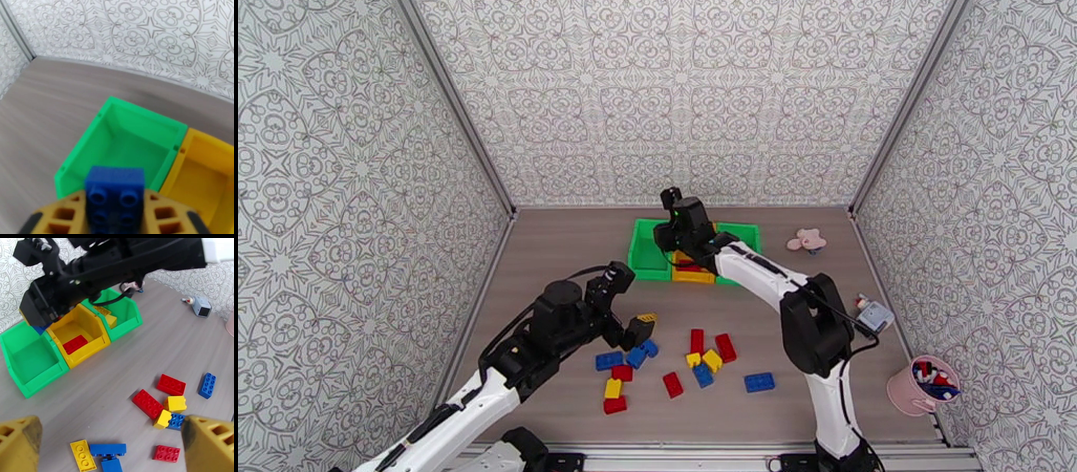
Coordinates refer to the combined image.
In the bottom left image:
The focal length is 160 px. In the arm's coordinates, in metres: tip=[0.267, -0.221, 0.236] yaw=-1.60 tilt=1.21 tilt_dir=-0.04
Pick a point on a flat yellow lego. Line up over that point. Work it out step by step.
Flat yellow lego: pixel (82, 455)
Where the gripper would land: (107, 452)
Error right in the picture ≈ -0.047 m
Error up in the picture ≈ -0.006 m
Picture right, in the arm's axes = (cos(yaw), sin(yaw)) = (cos(-1.60), sin(-1.60)) = (-0.029, -1.000)
Picture up, in the arm's axes = (-sin(yaw), cos(yaw)) = (1.000, -0.029)
Move = error right * picture right + error up * picture up = -0.047 * (-0.029, -1.000) + (-0.006) * (1.000, -0.029) = (-0.005, 0.047) m
Target = tip + move = (0.267, -0.221) + (-0.005, 0.047) = (0.262, -0.174) m
Length of the move = sqrt((-0.005)^2 + 0.047^2) = 0.047 m
Lined up to begin with (within 0.02 m)? 0.047 >= 0.02, so no
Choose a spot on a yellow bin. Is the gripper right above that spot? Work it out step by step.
Yellow bin: pixel (87, 353)
Where the gripper would land: (107, 452)
Error right in the picture ≈ -0.044 m
Error up in the picture ≈ 0.215 m
Picture right, in the arm's axes = (cos(yaw), sin(yaw)) = (cos(-1.60), sin(-1.60)) = (-0.029, -1.000)
Picture up, in the arm's axes = (-sin(yaw), cos(yaw)) = (1.000, -0.029)
Move = error right * picture right + error up * picture up = -0.044 * (-0.029, -1.000) + 0.215 * (1.000, -0.029) = (0.216, 0.038) m
Target = tip + move = (0.267, -0.221) + (0.216, 0.038) = (0.483, -0.183) m
Length of the move = sqrt(0.216^2 + 0.038^2) = 0.219 m
Lined up (within 0.02 m)? 0.219 >= 0.02, so no
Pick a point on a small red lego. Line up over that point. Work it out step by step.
Small red lego: pixel (166, 453)
Where the gripper would land: (107, 452)
Error right in the picture ≈ 0.112 m
Error up in the picture ≈ -0.012 m
Picture right, in the arm's axes = (cos(yaw), sin(yaw)) = (cos(-1.60), sin(-1.60)) = (-0.029, -1.000)
Picture up, in the arm's axes = (-sin(yaw), cos(yaw)) = (1.000, -0.029)
Move = error right * picture right + error up * picture up = 0.112 * (-0.029, -1.000) + (-0.012) * (1.000, -0.029) = (-0.015, -0.112) m
Target = tip + move = (0.267, -0.221) + (-0.015, -0.112) = (0.252, -0.333) m
Length of the move = sqrt((-0.015)^2 + (-0.112)^2) = 0.113 m
Lined up to begin with (within 0.02 m)? 0.113 >= 0.02, so no
